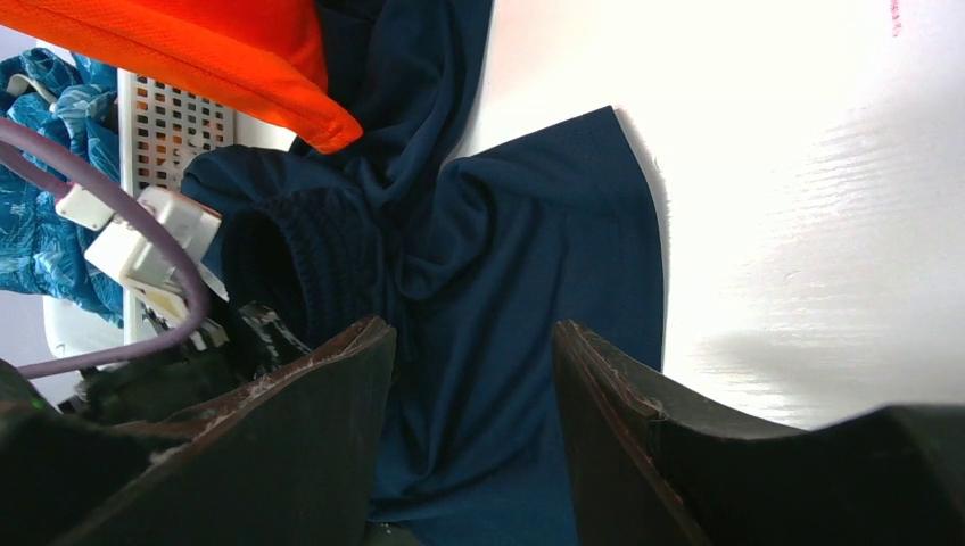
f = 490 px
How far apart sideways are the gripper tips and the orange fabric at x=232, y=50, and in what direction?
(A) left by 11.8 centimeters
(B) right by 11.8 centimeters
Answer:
(A) left by 11.8 centimeters
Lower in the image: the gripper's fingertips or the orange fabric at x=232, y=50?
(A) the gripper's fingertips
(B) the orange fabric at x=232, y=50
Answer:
(A) the gripper's fingertips
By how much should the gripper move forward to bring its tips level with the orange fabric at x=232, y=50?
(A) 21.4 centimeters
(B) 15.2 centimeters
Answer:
(B) 15.2 centimeters
